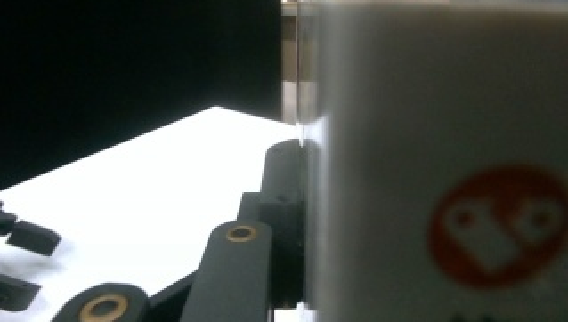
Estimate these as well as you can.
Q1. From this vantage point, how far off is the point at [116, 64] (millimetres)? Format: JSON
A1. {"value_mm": 1343}

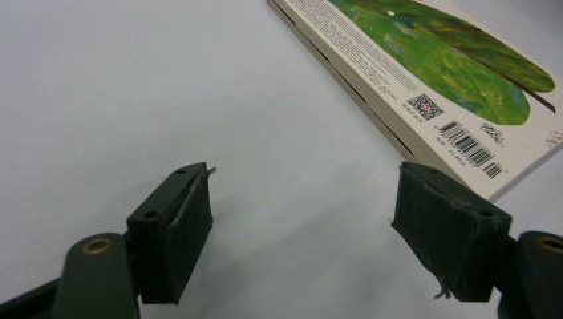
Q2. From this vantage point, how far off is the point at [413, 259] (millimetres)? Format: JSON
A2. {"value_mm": 121}

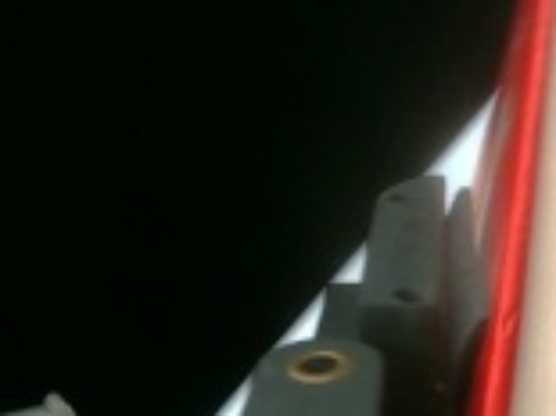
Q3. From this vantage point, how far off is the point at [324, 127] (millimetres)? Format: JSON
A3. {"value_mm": 1297}

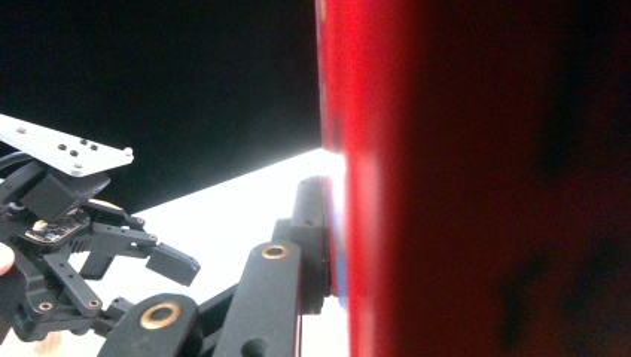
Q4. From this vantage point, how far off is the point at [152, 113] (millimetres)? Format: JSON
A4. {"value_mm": 1031}

